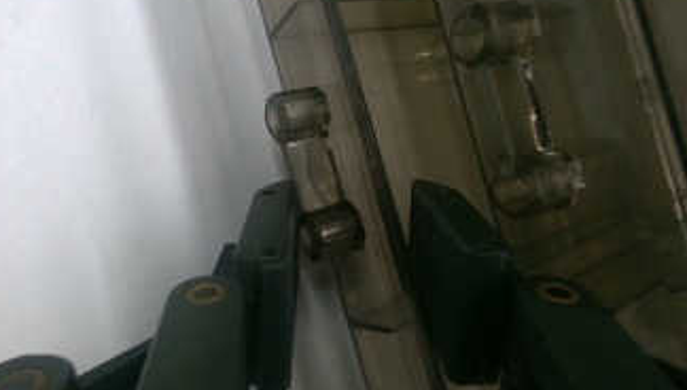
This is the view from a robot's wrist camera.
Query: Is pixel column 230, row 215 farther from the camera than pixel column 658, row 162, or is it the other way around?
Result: Pixel column 230, row 215
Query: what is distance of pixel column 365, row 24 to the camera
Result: 0.109 metres
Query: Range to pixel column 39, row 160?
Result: 0.086 metres
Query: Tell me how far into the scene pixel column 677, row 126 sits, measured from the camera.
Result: 0.064 metres
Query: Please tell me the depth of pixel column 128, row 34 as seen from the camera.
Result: 0.098 metres
